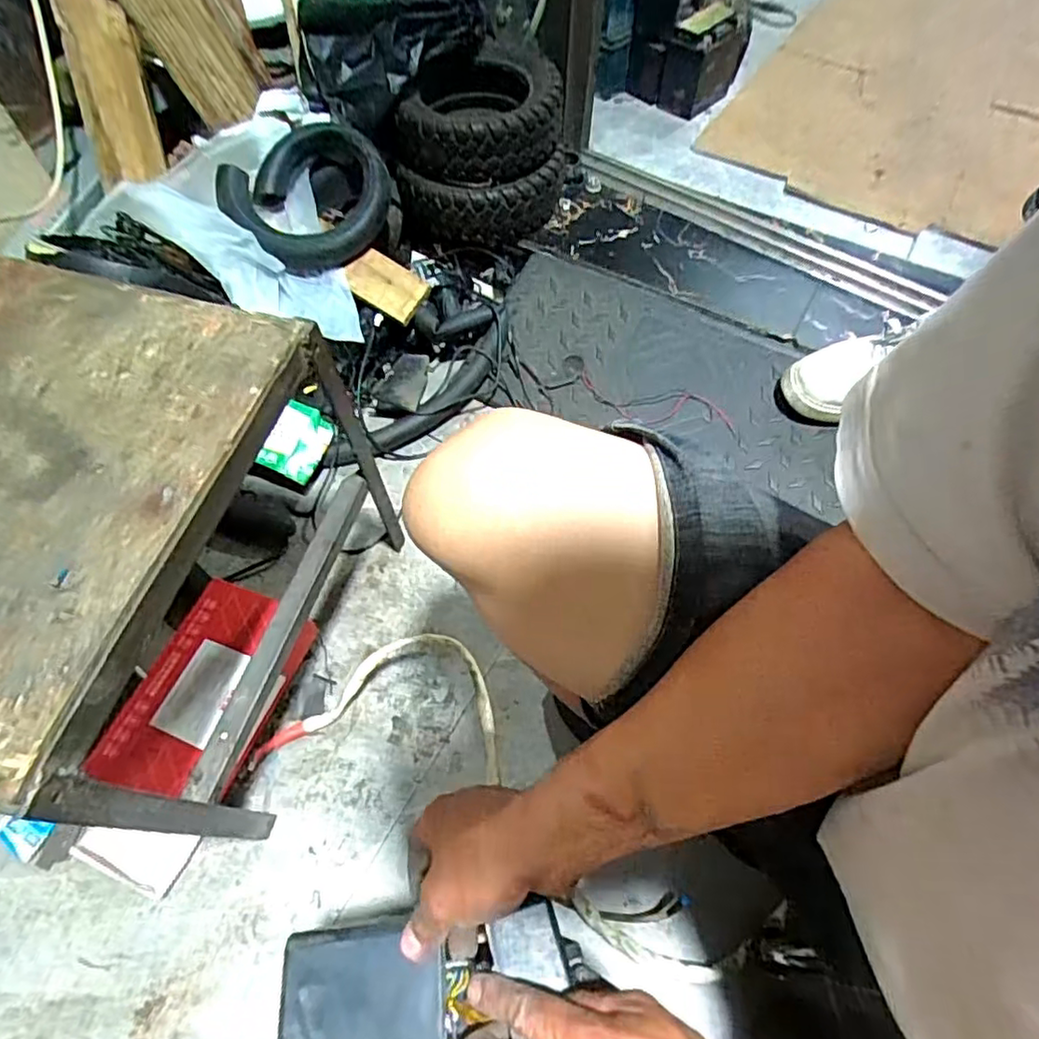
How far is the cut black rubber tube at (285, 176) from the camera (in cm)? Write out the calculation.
Opposite edges: (216, 198), (392, 198)
Actual size: about 24.6 cm
Size in pixels = 392 - 216 = 176 px
Focal length: about 630 px
Distance from the camera = focal length * actual size / size in pixels = 630 * 24.6 / 176 = 88.1 cm
